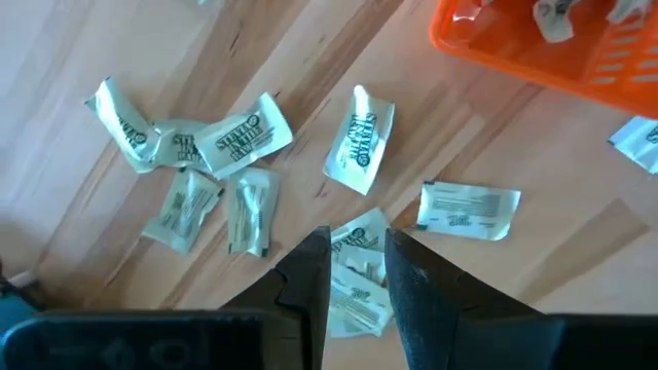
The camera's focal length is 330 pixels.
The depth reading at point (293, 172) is 22.7 centimetres.
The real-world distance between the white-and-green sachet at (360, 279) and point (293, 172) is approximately 8.8 centimetres.
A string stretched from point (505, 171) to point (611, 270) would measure 10.1 centimetres.
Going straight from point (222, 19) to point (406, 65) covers 11.9 centimetres.
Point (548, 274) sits 22.5 centimetres from the camera.
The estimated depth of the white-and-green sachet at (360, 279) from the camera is 23.5 centimetres.
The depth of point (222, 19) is 20.8 centimetres.
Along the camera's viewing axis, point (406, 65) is 20.4 centimetres out.
